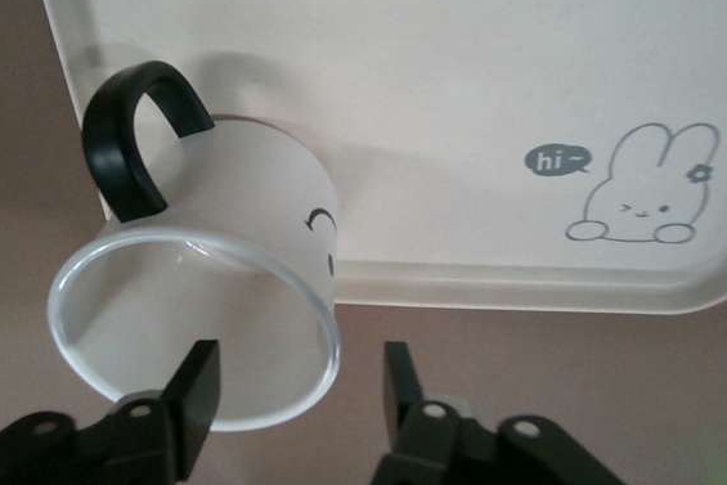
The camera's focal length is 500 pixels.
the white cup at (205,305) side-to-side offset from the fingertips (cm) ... left: 4.4
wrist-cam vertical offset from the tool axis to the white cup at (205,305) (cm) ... up: 1.0
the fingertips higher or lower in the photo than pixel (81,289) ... lower
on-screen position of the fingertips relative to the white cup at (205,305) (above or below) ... below
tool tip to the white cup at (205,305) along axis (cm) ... 5.1
